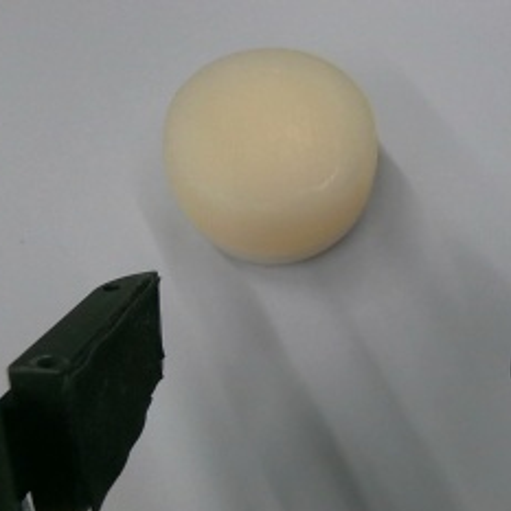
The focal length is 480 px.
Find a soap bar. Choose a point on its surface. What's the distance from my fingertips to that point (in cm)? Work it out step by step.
Where the fingertips would meet: at (328, 290), depth ~ 11.2 cm
Soap bar: at (270, 141), depth ~ 13.1 cm
Forward = object depth - fingertip depth = 13.1 - 11.2 = 1.9 cm
Right of the fingertips ~ -1.4 cm
Down from the fingertips ~ -4.0 cm
Distance = sqrt(forward**2 + right**2 + down**2) = sqrt(1.9**2 + (-1.4)**2 + (-4.0)**2) = 4.6 cm
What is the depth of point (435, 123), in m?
0.177
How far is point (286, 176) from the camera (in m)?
0.130
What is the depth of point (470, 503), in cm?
12.9
